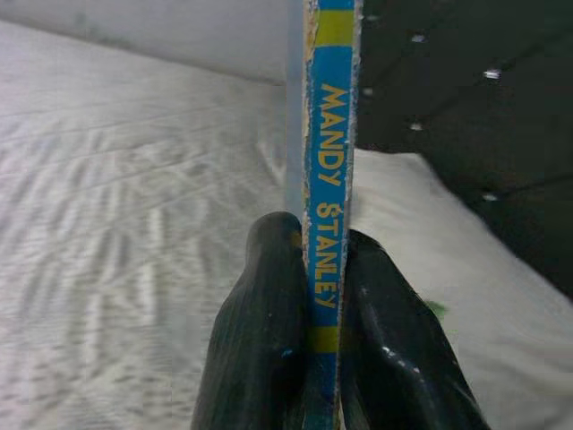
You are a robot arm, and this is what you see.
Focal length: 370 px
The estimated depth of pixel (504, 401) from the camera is 402 millimeters.
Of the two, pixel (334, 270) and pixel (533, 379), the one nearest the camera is pixel (334, 270).
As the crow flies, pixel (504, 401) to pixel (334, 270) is 446 millimeters.
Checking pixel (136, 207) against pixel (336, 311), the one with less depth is pixel (336, 311).
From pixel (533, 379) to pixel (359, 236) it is 453 millimeters.
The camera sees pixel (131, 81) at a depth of 1040 millimeters.
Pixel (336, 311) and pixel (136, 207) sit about 620 millimeters from each other.
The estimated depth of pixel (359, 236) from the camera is 81 millimeters.
